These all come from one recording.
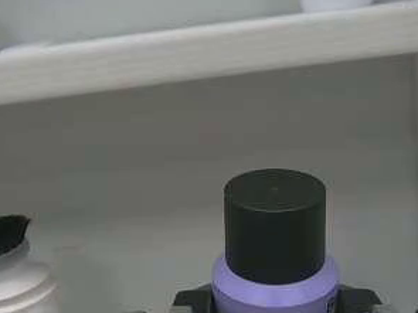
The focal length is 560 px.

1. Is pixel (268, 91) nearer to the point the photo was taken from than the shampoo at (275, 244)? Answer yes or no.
No.
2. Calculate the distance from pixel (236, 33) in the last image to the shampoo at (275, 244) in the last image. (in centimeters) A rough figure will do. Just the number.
7
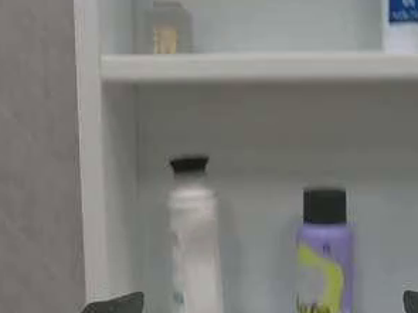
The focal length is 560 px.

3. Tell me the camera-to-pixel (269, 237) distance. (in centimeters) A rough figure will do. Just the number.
49
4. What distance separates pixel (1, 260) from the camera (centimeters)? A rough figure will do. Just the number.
53
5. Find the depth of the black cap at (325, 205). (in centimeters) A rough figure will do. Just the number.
42
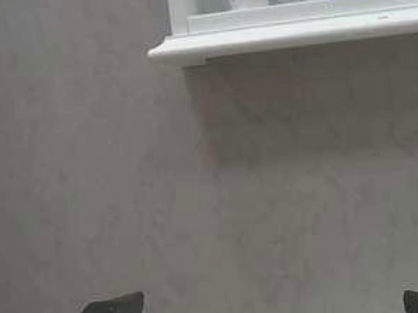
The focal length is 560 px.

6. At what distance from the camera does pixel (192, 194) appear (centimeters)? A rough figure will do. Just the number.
69
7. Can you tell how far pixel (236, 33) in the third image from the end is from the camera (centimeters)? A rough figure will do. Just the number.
19
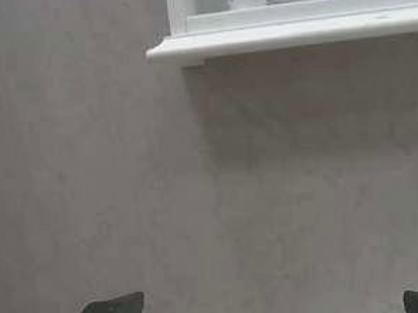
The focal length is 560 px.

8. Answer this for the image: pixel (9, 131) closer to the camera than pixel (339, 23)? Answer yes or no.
No.
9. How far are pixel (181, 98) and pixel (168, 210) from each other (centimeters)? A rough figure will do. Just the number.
14
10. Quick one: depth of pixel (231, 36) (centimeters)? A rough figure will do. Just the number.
54
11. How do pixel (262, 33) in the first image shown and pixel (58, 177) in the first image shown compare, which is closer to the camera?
pixel (262, 33) in the first image shown
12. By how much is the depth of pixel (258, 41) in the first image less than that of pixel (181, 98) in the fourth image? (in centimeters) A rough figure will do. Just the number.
48
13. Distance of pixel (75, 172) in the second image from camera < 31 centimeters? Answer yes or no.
No.
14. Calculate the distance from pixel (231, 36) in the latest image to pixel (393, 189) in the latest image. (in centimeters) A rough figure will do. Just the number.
26
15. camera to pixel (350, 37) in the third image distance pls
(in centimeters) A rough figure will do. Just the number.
52
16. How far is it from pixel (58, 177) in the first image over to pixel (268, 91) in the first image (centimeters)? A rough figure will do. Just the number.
12
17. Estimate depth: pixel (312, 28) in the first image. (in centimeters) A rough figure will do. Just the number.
19
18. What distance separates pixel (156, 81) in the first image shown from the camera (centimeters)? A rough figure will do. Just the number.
20
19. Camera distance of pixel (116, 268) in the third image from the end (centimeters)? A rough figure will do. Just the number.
43
